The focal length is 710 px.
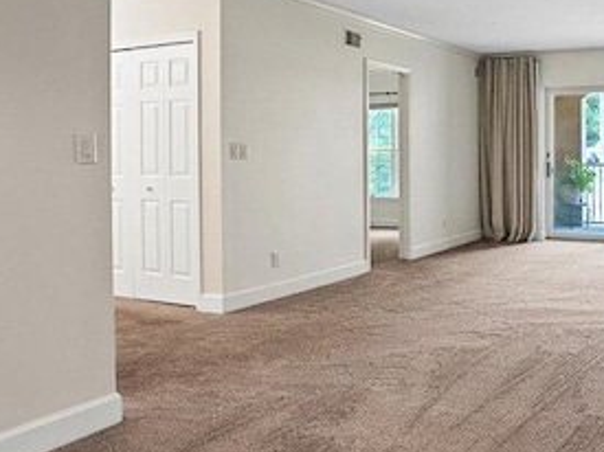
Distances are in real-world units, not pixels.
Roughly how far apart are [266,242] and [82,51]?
275 centimetres

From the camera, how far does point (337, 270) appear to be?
6.39m

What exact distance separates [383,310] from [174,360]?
1.59m

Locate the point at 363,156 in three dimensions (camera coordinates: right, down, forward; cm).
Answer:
(60, -65, 666)

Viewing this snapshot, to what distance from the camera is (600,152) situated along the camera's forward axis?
8.40 m

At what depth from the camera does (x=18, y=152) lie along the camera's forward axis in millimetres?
2900

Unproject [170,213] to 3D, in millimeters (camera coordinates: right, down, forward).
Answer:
(-917, -99, 5569)

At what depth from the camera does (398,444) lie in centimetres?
272

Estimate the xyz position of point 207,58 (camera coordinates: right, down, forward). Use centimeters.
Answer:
(-63, -119, 521)

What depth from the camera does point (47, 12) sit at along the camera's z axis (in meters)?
2.95

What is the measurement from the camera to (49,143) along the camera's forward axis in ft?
9.83

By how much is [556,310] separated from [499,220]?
13.2 ft

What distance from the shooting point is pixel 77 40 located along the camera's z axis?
3.06 m

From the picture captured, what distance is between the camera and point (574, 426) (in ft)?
8.97

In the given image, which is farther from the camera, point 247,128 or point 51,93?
point 247,128

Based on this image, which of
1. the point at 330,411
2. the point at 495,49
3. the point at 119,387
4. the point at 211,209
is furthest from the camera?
the point at 495,49

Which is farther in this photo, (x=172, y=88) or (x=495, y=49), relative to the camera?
(x=495, y=49)

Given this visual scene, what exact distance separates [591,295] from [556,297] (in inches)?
11.5

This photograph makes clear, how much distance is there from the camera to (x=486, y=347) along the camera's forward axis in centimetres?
397

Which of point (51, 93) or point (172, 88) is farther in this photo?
point (172, 88)

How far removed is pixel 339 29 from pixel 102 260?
12.4 feet

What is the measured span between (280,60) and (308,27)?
51cm

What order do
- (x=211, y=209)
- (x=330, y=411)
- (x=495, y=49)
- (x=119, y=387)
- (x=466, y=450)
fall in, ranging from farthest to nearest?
(x=495, y=49) → (x=211, y=209) → (x=119, y=387) → (x=330, y=411) → (x=466, y=450)
